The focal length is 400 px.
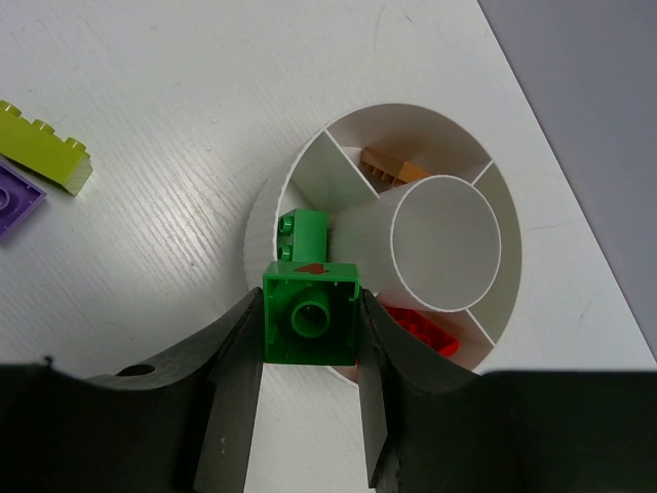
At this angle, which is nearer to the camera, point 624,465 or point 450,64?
point 624,465

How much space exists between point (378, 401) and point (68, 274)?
8.30 inches

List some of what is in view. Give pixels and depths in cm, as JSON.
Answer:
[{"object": "square green lego", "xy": [312, 312], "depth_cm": 13.8}, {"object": "green brick", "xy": [303, 236], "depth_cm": 21.6}, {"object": "round white dish", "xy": [269, 211], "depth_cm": 18.6}]

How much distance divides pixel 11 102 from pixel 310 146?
0.543 ft

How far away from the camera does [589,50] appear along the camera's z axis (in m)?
0.317

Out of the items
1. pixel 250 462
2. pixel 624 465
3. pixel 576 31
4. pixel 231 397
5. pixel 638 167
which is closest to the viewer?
pixel 624 465

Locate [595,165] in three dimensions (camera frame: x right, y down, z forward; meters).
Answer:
(0.245, -0.080, 0.365)

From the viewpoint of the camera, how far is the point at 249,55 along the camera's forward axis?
0.270m

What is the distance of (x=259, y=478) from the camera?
0.256m

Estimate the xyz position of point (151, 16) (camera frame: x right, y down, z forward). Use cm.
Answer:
(-11.0, -14.6, 24.6)

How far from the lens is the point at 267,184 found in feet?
0.719

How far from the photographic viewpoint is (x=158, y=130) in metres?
0.244

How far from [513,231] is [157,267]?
21.1 centimetres

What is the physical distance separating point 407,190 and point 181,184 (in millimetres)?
146

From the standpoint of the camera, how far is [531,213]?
0.369m

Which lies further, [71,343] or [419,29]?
[419,29]

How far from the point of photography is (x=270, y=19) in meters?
0.277

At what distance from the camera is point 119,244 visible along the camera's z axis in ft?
0.760
